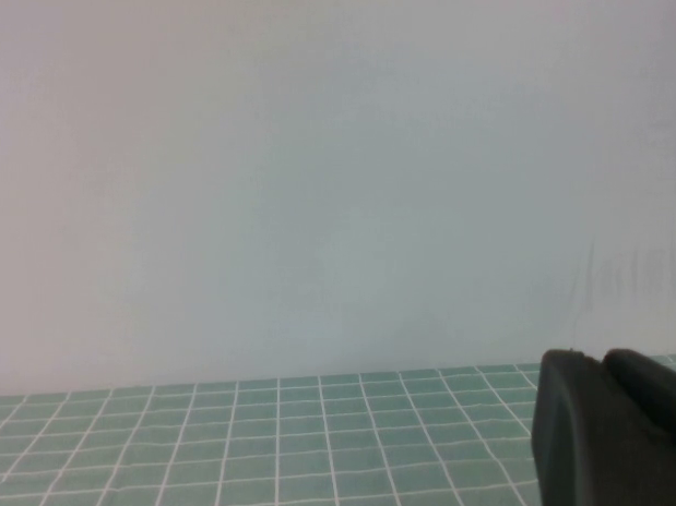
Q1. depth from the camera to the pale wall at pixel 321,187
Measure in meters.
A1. 0.663 meters

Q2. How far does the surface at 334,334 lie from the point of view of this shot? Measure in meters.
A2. 0.713 meters

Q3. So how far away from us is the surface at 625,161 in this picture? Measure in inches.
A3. 27.1 inches

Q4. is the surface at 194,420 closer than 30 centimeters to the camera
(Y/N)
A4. N

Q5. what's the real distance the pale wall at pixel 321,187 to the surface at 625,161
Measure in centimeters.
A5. 31.5 centimeters

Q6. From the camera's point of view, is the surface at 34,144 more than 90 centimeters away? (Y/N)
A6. N

